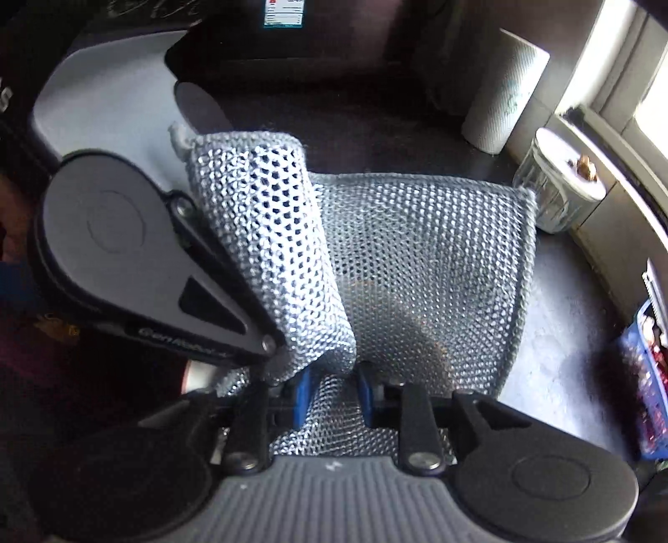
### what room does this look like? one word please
kitchen

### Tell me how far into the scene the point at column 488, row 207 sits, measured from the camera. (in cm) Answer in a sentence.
I'd say 10.3 centimeters.

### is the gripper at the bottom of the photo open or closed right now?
mostly closed, pinching the mesh cloth

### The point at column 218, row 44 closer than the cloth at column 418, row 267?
nope

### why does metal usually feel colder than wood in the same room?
metal conducts heat away from your skin faster than wood does.

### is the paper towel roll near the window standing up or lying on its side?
the paper towel roll is standing upright.

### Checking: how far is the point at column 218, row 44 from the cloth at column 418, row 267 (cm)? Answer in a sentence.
I get 35.9 centimeters.

